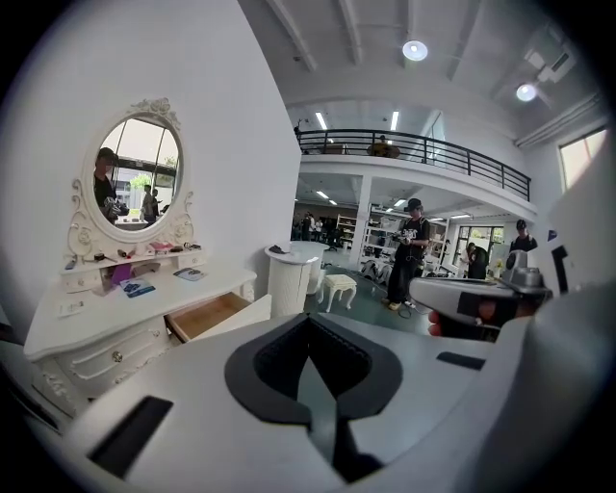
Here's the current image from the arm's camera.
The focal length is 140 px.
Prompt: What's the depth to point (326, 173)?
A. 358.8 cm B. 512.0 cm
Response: A

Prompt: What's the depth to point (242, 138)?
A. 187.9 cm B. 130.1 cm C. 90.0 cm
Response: C

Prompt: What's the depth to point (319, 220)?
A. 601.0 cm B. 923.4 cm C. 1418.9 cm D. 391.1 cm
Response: A

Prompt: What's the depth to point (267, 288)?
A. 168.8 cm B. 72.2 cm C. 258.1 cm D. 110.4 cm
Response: A

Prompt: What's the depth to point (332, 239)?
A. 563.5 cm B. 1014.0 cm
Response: A

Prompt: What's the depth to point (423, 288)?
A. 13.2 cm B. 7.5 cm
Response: A

